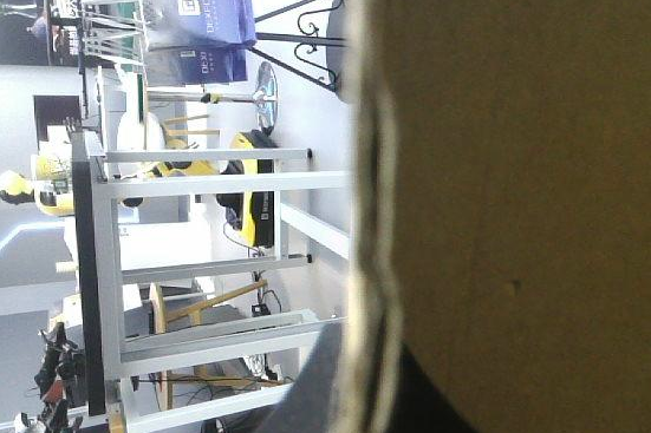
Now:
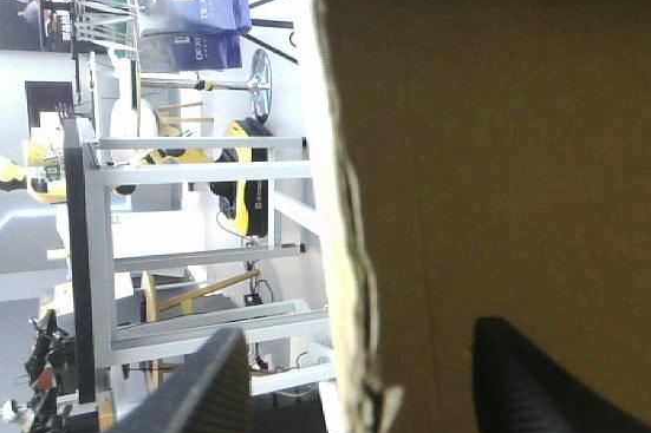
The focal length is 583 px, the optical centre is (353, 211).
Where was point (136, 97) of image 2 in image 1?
[143, 110]
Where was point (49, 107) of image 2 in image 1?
[56, 121]
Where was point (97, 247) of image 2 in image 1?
[105, 259]
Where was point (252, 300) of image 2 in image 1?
[259, 310]
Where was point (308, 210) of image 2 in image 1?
[315, 221]
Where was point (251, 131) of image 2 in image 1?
[257, 143]
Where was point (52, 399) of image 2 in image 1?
[63, 411]
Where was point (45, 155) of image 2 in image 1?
[53, 168]
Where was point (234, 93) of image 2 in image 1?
[240, 106]
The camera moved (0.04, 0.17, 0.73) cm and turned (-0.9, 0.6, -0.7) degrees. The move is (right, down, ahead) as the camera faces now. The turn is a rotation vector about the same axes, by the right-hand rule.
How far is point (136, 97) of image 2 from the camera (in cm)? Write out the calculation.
In image 1: (143, 110)
Lens distortion: small
With the camera's turn undone = (143, 110) rotated by (0.9, -0.6, 0.7) degrees = (137, 98)
Parallax in x = 137 - 136 = 1 px, too small to triangulate
Depth by eye ≈ 264.0 cm
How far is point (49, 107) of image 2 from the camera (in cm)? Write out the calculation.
In image 1: (56, 121)
Lens distortion: small
With the camera's turn undone = (56, 121) rotated by (0.9, -0.6, 0.7) degrees = (49, 107)
Parallax in x = 49 - 49 = 0 px, too small to triangulate
Depth by eye ≈ 417.0 cm
